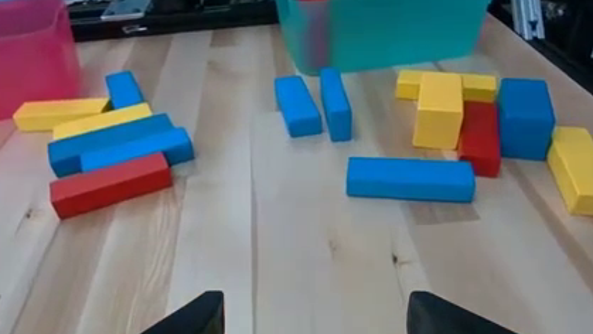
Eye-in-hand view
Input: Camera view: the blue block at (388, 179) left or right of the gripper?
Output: I'm going with right.
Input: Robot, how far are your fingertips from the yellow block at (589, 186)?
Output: I estimate 0.225 m.
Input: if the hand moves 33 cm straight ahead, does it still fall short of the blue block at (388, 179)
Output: Nope
